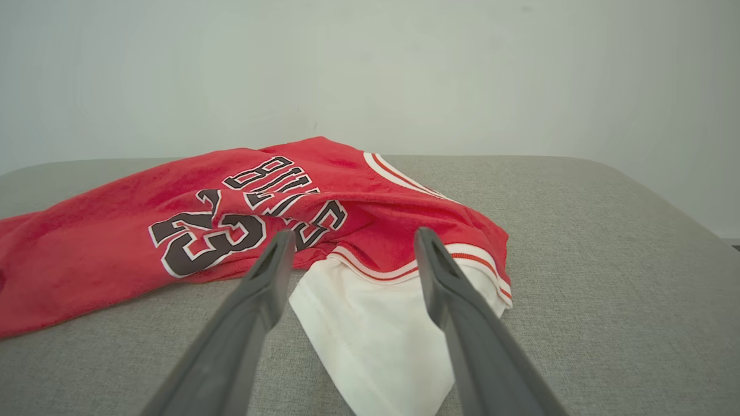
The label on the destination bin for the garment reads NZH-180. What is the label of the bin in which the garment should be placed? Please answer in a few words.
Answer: NZH-180
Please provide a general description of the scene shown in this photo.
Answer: A red sports jersey with black and white lettering lies loosely spread on a grey, fabric-like surface, with some white material showing near its edge. A plain pale wall stands behind it, and dark gripper fingers are visible in the foreground.
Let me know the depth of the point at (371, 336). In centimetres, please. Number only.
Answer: 18.3
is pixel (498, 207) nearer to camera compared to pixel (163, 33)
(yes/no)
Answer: yes
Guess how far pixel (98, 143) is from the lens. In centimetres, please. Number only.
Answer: 66.4
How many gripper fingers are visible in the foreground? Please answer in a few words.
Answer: Two gripper fingers
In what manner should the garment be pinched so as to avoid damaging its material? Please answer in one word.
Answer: Gently
